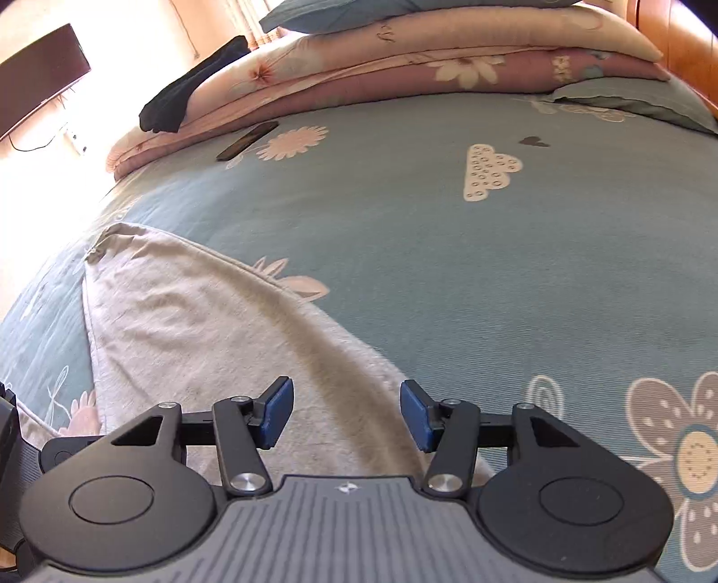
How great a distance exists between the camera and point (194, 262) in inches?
16.30

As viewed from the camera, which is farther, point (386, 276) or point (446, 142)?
point (446, 142)

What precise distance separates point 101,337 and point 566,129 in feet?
2.511

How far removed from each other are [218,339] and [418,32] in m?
0.663

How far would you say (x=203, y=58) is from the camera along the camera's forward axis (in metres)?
1.869

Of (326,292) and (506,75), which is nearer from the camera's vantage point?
(326,292)

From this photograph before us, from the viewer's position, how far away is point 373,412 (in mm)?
203

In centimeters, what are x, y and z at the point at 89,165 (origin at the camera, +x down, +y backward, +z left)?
(-84.5, -138.7, 155.4)

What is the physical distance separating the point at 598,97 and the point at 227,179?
74.1cm

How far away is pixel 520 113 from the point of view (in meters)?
0.440

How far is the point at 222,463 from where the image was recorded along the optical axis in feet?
0.203

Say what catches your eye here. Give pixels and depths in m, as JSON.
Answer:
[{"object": "bed", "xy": [404, 251], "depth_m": 0.305}]

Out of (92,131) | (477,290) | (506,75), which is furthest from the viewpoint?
(92,131)

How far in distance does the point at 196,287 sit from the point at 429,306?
0.910ft

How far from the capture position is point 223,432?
0.242 feet

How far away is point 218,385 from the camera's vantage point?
270 mm

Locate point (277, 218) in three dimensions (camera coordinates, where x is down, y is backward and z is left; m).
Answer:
(-0.116, -0.413, 0.095)

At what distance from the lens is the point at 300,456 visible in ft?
0.679
